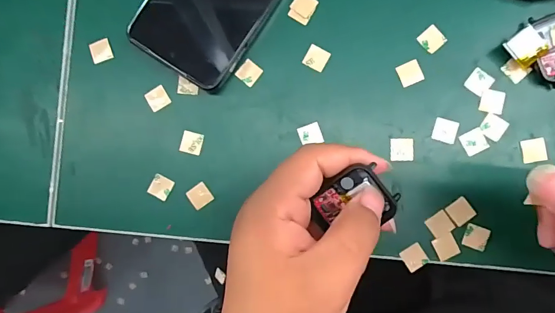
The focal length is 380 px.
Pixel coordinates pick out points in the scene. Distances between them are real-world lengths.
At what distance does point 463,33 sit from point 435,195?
0.371ft

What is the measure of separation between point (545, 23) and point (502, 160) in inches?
3.76

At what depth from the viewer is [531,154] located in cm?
26.0

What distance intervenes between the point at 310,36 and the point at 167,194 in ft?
0.502

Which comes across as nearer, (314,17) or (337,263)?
(337,263)

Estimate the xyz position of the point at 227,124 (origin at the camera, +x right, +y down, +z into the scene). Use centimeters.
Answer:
(-3.6, -2.3, 27.7)

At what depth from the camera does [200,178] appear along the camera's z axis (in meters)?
0.278

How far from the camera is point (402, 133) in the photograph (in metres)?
0.267

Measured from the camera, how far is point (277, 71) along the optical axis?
0.275 meters

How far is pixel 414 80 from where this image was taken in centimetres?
26.7

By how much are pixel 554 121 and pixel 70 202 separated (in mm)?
350

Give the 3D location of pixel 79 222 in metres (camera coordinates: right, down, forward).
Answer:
(-0.148, 0.050, 0.288)

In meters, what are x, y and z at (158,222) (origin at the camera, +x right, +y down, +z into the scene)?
(-0.087, 0.048, 0.278)

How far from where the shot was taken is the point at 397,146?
10.51 inches

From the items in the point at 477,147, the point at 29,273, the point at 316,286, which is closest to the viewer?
the point at 316,286

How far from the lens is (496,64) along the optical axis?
0.264m

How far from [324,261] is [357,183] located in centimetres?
4.9

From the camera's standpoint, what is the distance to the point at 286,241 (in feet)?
0.630

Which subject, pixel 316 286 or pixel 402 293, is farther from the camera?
pixel 402 293

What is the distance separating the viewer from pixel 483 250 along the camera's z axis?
0.854ft

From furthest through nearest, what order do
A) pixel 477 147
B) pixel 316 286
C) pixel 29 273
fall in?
pixel 29 273 → pixel 477 147 → pixel 316 286

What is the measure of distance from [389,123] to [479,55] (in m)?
0.077

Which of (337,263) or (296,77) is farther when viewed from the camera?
(296,77)
